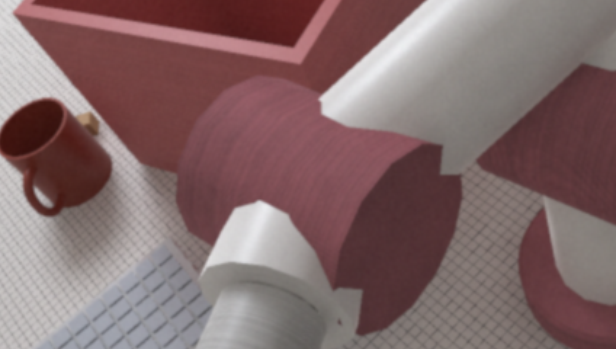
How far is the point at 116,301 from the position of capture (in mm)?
743

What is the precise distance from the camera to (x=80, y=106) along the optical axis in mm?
954

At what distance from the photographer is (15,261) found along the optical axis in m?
0.840

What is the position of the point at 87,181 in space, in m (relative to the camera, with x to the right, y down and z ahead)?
(-0.227, 0.007, 0.842)

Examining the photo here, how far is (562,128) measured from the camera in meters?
0.422

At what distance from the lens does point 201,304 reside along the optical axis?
2.315 feet

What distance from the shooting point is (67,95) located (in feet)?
3.200

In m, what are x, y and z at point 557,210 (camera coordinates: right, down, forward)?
(0.159, 0.023, 0.496)

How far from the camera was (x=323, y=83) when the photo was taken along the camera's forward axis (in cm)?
56.9

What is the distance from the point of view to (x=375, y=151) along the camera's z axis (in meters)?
0.375

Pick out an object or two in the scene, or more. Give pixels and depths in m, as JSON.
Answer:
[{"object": "mug", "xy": [60, 162], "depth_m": 0.810}]
